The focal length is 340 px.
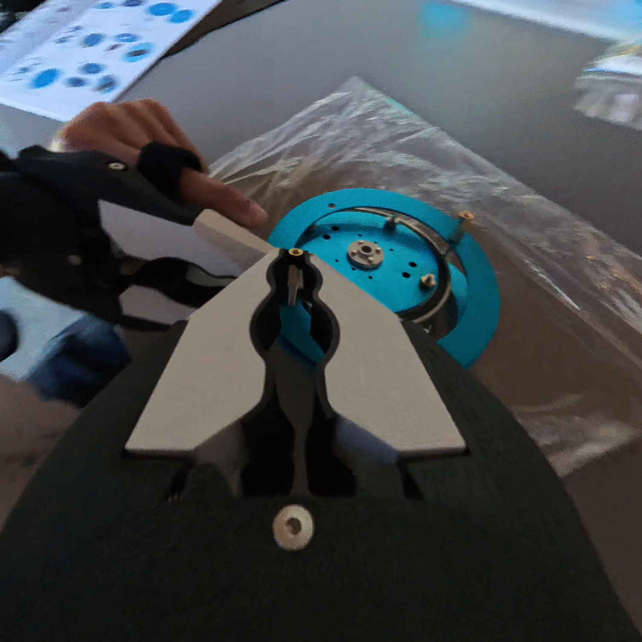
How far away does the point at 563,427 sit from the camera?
0.18 metres

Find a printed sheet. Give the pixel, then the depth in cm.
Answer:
[90,37], 39.2 cm

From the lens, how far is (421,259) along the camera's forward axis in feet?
0.61

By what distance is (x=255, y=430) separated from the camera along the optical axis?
0.237 feet

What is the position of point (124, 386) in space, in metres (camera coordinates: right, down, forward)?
(-0.044, 0.014, 0.075)

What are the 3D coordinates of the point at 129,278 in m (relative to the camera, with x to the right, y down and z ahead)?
(-0.099, -0.023, 0.169)

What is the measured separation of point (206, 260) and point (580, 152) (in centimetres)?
26.1

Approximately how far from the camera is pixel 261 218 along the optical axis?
0.559 ft

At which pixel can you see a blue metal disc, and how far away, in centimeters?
[333, 219], 19.7 centimeters

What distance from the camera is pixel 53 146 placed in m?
0.32

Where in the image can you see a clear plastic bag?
[466,170]

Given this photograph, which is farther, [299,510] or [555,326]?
[555,326]

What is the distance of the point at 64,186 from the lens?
0.13m

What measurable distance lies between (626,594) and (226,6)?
599 millimetres

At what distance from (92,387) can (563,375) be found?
42.5cm

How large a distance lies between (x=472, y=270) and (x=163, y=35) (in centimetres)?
46.0

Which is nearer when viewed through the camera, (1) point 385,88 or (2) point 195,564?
(2) point 195,564

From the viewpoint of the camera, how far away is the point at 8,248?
15.1 cm

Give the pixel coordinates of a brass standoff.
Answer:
(295,278)

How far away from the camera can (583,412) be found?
178 mm

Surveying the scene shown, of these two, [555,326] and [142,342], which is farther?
[142,342]
